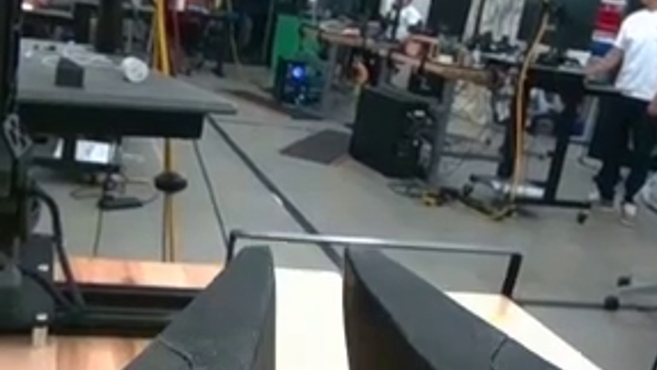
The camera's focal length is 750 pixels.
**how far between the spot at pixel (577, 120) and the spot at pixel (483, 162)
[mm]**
~643 millimetres

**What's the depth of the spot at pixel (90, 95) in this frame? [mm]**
Depth: 1013 millimetres.

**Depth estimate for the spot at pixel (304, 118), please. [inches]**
Estimated at 230.0 inches.

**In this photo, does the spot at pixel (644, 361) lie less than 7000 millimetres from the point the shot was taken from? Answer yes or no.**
yes

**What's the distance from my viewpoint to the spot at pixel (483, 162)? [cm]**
Looks like 504.0 centimetres.

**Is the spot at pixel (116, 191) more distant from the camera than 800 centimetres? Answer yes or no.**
no

